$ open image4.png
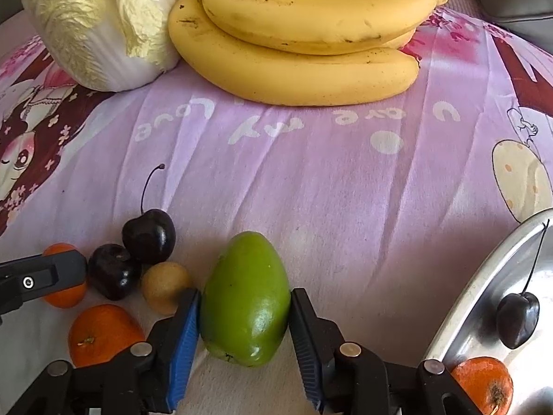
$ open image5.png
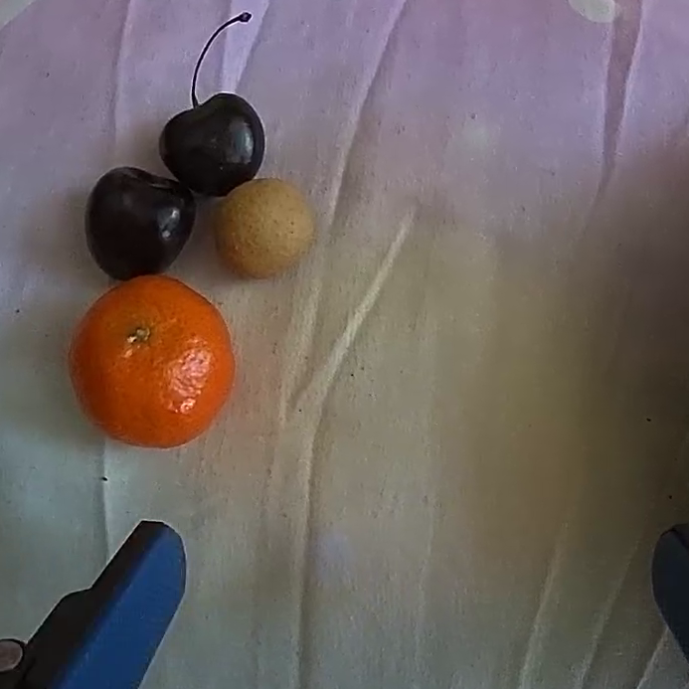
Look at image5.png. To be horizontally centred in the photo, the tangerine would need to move right.
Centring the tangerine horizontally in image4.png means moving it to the right.
